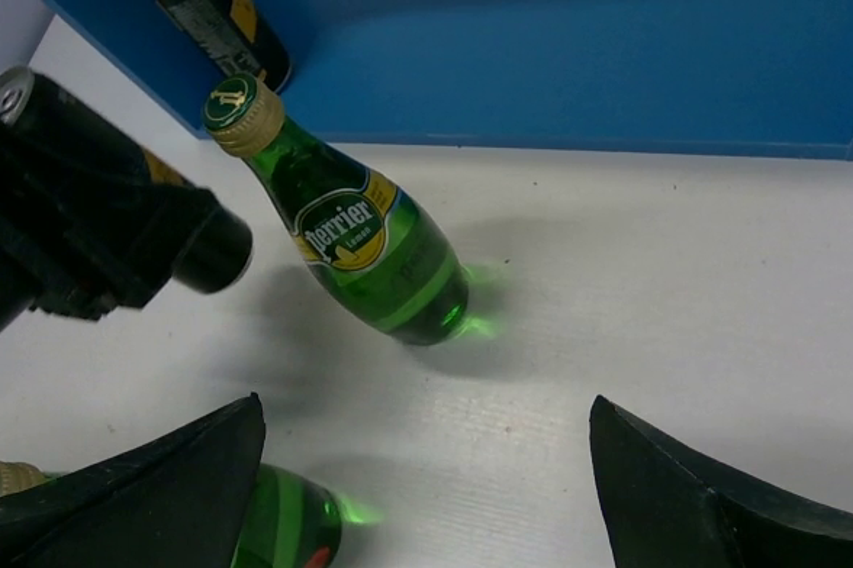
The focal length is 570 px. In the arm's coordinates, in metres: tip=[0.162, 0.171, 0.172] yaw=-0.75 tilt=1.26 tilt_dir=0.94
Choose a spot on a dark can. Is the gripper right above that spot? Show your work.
Dark can: pixel (44, 115)
Going straight down, the gripper lands at: (559, 489)
Error right in the image: about -0.178 m
Error up in the image: about 0.147 m
Image right, in the arm's axes = (cos(yaw), sin(yaw)) = (cos(-0.75), sin(-0.75)) = (0.732, -0.682)
Image up, in the arm's axes = (-sin(yaw), cos(yaw)) = (0.682, 0.732)
Move = error right * image right + error up * image up = -0.178 * (0.732, -0.682) + 0.147 * (0.682, 0.732) = (-0.030, 0.229) m
Goal = tip + move = (0.162, 0.171) + (-0.030, 0.229) = (0.132, 0.400) m
Length of the move = sqrt((-0.030)^2 + 0.229^2) = 0.231 m
Lined up (within 0.02 m)? 0.231 >= 0.02, so no
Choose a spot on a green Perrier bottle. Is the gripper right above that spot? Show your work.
Green Perrier bottle: pixel (366, 239)
Going straight down, the gripper lands at: (559, 489)
Error right in the image: about -0.057 m
Error up in the image: about 0.100 m
Image right, in the arm's axes = (cos(yaw), sin(yaw)) = (cos(-0.75), sin(-0.75)) = (0.732, -0.682)
Image up, in the arm's axes = (-sin(yaw), cos(yaw)) = (0.682, 0.732)
Move = error right * image right + error up * image up = -0.057 * (0.732, -0.682) + 0.100 * (0.682, 0.732) = (0.026, 0.112) m
Goal = tip + move = (0.162, 0.171) + (0.026, 0.112) = (0.188, 0.283) m
Length of the move = sqrt(0.026^2 + 0.112^2) = 0.115 m
Lined up (within 0.02 m)? 0.115 >= 0.02, so no
